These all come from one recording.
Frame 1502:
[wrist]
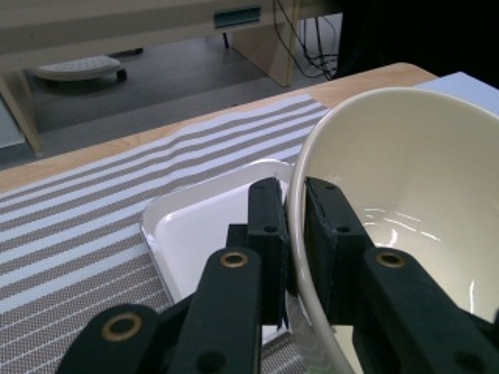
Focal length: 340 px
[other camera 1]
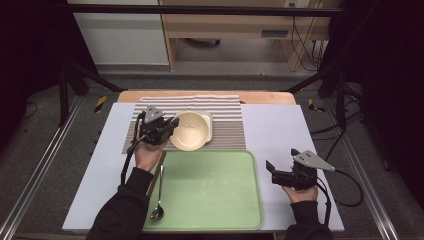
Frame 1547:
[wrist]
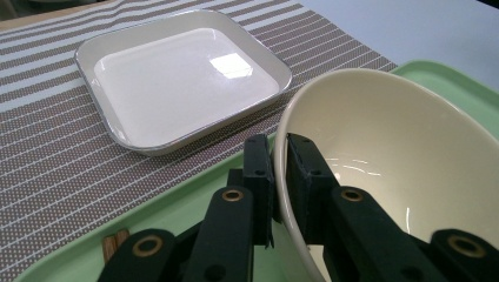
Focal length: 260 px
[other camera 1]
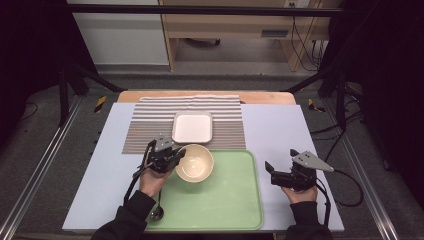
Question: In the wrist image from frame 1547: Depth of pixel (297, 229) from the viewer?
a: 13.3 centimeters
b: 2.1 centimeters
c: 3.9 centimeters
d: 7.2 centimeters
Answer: d

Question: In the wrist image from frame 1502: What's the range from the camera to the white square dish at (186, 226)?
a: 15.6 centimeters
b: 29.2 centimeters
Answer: b

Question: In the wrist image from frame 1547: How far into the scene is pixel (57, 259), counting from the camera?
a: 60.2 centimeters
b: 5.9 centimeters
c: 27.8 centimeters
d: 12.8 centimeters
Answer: d

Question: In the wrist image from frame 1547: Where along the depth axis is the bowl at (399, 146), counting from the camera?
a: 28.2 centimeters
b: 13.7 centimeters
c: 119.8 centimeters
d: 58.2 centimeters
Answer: b

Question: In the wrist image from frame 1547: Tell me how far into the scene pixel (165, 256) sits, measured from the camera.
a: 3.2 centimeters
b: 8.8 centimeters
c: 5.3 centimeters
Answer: c

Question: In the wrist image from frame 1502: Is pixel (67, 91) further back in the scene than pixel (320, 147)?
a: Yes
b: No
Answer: a

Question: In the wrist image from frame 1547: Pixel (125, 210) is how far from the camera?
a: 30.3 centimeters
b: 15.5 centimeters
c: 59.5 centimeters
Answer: b

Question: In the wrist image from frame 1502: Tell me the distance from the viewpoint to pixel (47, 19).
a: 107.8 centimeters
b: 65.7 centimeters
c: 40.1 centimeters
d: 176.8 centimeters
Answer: a

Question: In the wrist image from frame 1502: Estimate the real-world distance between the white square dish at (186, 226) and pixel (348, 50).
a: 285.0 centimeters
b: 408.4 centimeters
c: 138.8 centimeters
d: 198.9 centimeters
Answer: c

